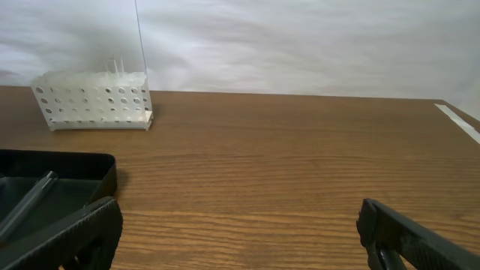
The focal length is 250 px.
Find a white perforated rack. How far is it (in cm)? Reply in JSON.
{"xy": [94, 101], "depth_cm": 43.1}
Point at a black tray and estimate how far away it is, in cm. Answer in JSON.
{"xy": [85, 169], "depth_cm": 33.3}
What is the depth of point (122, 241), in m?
0.266
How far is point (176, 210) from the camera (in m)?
0.305
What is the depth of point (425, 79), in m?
0.616
